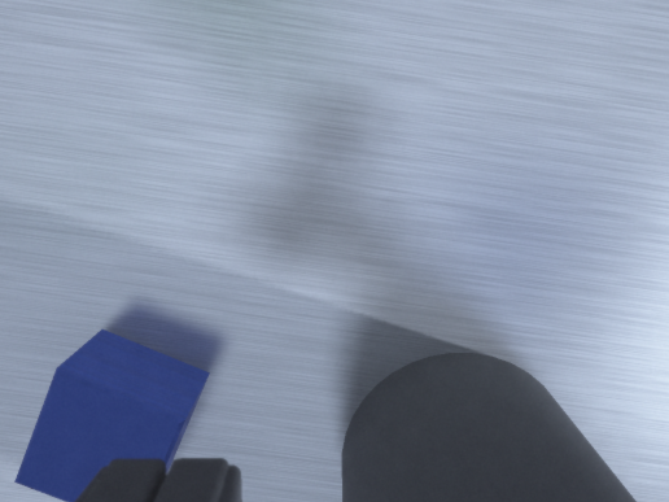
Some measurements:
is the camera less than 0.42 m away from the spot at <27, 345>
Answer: yep
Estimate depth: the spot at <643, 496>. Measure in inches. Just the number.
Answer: 9.7
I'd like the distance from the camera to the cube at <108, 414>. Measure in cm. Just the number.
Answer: 19.7
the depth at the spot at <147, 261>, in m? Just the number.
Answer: 0.231
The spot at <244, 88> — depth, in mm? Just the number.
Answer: 220
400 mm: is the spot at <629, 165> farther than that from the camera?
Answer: nope
